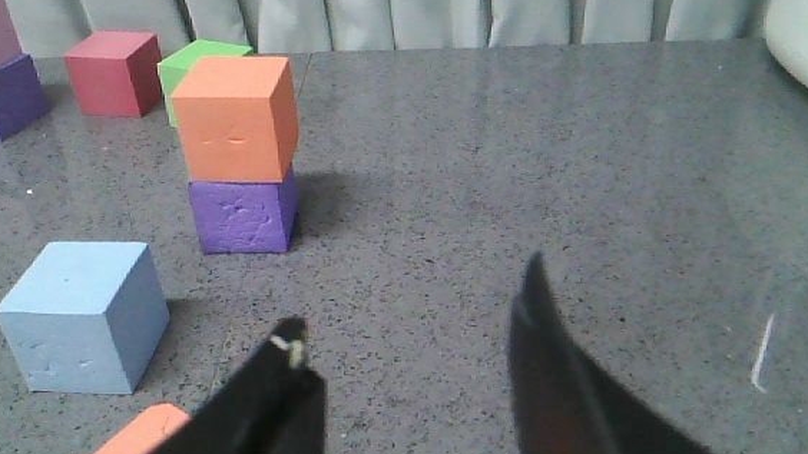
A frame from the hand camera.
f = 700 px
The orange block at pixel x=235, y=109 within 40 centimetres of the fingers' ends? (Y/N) Y
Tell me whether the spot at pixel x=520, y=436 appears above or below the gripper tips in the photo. below
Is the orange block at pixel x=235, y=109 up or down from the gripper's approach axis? down
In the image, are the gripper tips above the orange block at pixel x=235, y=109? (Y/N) N
